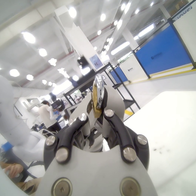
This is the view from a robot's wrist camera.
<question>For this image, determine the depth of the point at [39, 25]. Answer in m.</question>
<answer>2.732m</answer>
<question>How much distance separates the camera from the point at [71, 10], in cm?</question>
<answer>278.1cm</answer>
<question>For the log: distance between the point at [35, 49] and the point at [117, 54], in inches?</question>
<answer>192.8in</answer>
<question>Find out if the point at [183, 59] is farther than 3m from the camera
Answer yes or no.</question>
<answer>no</answer>
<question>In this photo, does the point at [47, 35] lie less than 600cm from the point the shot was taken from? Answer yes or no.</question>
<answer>yes</answer>
